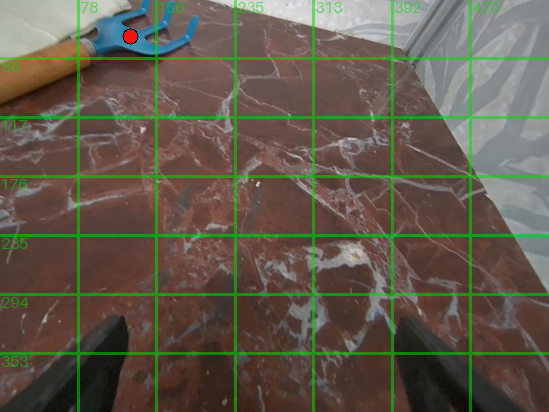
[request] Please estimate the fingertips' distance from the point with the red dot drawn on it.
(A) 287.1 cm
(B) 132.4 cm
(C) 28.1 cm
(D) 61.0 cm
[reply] (C)
